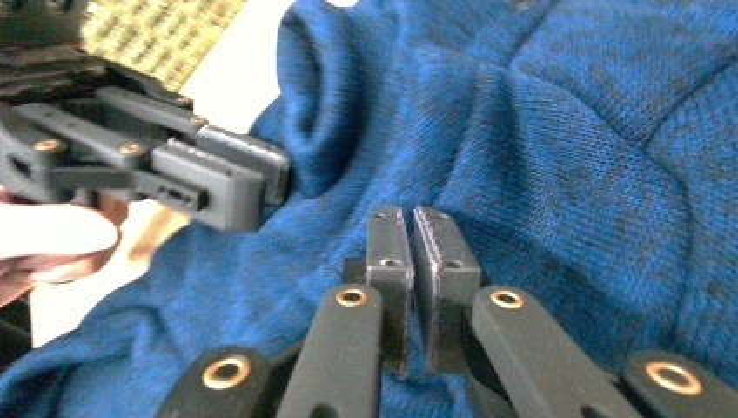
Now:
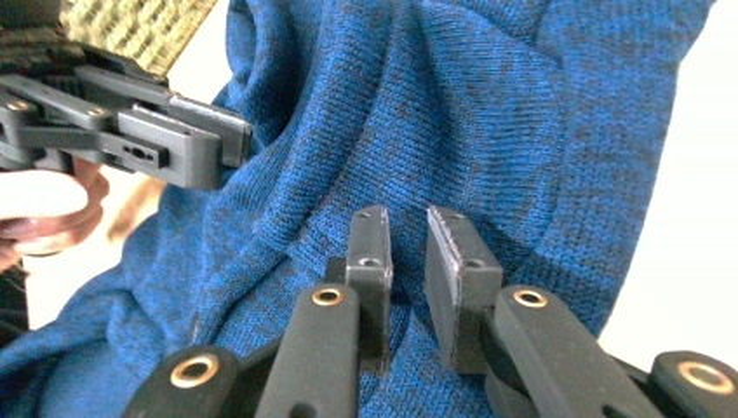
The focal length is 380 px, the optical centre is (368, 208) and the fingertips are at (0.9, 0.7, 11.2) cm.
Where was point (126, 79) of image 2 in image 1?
[150, 102]
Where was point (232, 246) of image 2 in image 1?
[270, 294]
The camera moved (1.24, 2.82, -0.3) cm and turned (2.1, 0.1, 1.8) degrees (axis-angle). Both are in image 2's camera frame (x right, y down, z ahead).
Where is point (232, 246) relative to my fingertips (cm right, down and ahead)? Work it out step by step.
Same point in image 1: (270, 294)
Lens distortion: small
Corrected for the turn = (270, 294) rotated by (-2.1, -0.1, -1.8) degrees = (271, 312)
Disparity in y = 312 - 246 = 66 px
Pixels from centre = 312 - 208 = 104 px
Depth = (focal length × move down - pixels from centre × move ahead) / disparity = (380 × 2.82 - 104 × (-0.3)) / 66 = (1071.6 - (-31.2)) / 66 = 1102.8 / 66 = 16.7 cm
Right of the camera = (x - centre x) × depth / focal length = (232 - 368) × 16.7 / 380 = -6.0 cm
Down from the camera = (y - centre y) × depth / focal length = (246 - 208) × 16.7 / 380 = 1.7 cm
Offset = (right, down, depth) - fingertips = (-6.0, 1.7, 16.7) - (0.9, 0.7, 11.2) = (-6.9, 1.0, 5.5) cm
Would the fingertips close on that exact spot? no
